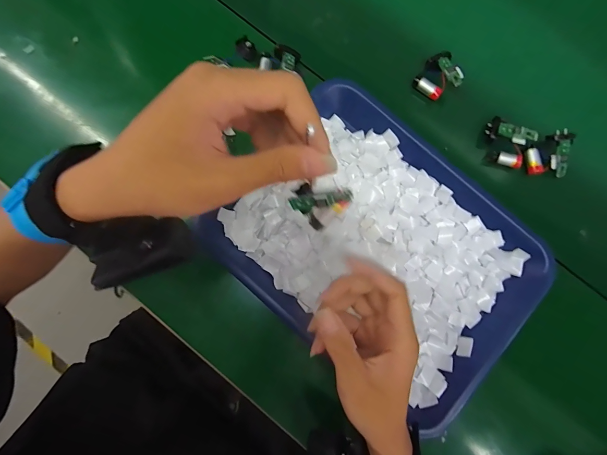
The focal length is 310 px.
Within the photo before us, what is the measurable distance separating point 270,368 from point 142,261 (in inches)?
11.28

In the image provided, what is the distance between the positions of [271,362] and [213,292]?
12.5cm

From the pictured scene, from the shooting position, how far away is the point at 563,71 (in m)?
0.427

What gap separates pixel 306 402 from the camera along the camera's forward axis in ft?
1.355

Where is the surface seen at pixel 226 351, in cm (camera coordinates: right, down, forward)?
(-10.5, 16.8, 43.2)

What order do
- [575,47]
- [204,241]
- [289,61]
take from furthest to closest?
[575,47], [289,61], [204,241]

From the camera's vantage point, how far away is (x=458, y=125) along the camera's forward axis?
21.23 inches

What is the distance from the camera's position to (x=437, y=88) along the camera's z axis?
1.257 ft

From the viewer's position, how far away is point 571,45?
418mm

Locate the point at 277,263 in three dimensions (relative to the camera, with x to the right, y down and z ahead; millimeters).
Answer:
(-28, 39, 341)

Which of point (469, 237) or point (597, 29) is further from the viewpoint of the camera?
point (597, 29)

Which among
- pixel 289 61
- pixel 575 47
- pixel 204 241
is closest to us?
pixel 204 241

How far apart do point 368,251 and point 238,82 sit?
247 millimetres

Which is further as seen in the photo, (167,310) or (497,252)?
(167,310)

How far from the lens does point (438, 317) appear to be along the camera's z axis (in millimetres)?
341

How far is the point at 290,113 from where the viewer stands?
160 mm

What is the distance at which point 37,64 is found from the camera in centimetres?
58.0

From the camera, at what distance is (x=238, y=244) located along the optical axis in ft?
1.135

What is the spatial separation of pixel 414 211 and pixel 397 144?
8.0cm

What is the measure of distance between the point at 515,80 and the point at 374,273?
17.61 inches

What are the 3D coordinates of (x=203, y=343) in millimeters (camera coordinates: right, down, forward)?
(-133, 154, 424)

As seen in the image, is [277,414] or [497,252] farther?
[277,414]

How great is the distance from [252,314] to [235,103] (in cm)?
35.0
